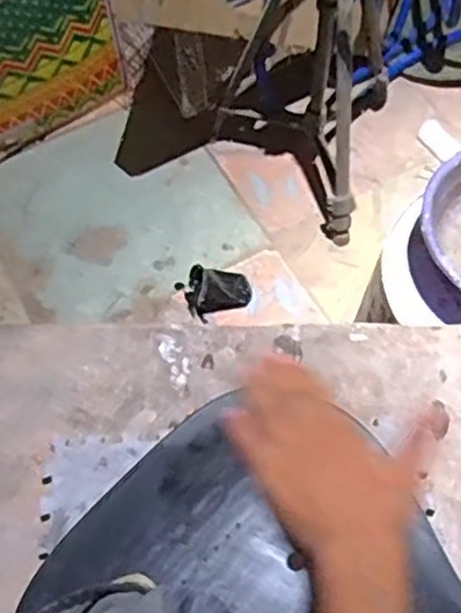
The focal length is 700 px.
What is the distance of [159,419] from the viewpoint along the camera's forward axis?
22.63 inches

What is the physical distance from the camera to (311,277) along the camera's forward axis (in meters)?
1.123

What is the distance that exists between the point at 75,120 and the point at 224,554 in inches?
38.76

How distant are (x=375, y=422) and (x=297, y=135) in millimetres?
740

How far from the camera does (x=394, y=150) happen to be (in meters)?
1.252

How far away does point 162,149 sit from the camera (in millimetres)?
1246

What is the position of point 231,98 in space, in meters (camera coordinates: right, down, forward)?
(0.000, -0.345, 1.214)

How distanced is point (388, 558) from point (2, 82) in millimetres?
979

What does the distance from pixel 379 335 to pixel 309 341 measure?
61 mm

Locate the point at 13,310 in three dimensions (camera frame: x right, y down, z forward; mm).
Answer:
(-344, 8, 1106)

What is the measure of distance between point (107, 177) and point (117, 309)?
0.264 metres

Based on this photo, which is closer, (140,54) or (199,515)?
(199,515)

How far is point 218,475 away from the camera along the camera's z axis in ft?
1.653

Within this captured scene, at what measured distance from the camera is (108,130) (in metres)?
1.284

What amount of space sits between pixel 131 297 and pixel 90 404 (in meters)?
0.532

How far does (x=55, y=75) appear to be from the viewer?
1174mm

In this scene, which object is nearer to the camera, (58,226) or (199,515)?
(199,515)

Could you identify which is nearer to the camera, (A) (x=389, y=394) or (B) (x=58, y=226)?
(A) (x=389, y=394)

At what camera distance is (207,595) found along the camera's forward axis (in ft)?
1.491

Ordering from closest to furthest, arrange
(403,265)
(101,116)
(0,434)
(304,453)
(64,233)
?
(304,453), (0,434), (403,265), (64,233), (101,116)

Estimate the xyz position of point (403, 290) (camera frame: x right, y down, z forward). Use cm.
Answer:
(17.7, -1.4, 72.4)

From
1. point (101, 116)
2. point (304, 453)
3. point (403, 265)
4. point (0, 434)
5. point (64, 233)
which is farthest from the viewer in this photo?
point (101, 116)

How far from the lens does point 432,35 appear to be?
134.5 centimetres
